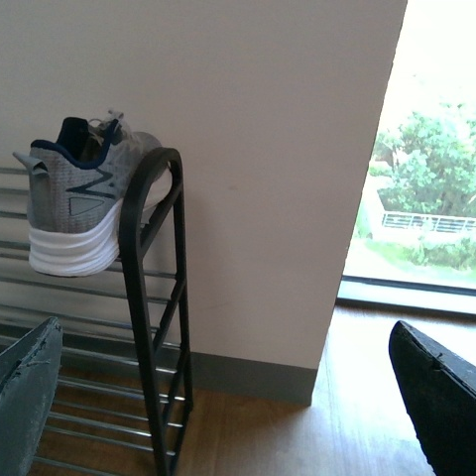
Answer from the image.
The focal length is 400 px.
Q1. Is the target, the grey knit sneaker, left or right of where the fingers are?
(1) left
(2) right
A1. 1

Q2. In gripper-forward terms, how far away is the grey knit sneaker from the tips?
(1) 17 cm
(2) 24 cm
(3) 12 cm
A2. 2

